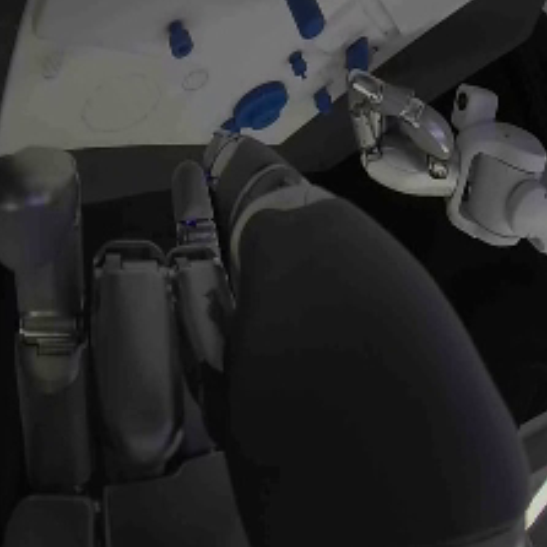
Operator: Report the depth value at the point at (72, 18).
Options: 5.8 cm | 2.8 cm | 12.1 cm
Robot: 12.1 cm
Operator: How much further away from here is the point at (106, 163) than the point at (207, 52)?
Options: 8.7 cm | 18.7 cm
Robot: 8.7 cm
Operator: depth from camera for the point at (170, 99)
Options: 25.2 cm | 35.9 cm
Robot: 25.2 cm
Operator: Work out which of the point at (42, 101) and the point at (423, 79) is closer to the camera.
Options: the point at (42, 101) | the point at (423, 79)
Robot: the point at (42, 101)
